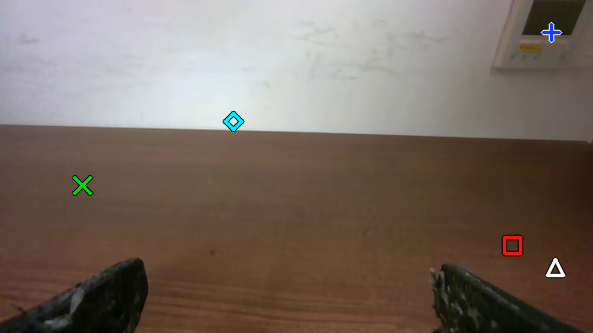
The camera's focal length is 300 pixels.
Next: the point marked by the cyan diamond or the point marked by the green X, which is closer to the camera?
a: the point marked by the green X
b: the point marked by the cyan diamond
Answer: a
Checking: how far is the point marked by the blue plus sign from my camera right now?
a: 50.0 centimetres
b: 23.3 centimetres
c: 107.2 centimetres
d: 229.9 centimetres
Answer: a
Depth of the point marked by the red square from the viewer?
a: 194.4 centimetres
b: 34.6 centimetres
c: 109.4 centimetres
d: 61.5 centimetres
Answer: b
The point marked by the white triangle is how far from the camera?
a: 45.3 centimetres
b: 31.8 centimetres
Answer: b
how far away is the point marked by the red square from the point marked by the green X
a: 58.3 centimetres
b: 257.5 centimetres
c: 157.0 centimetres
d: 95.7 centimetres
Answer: a
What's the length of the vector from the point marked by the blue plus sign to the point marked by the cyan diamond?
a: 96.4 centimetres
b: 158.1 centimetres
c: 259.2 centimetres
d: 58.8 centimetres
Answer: d
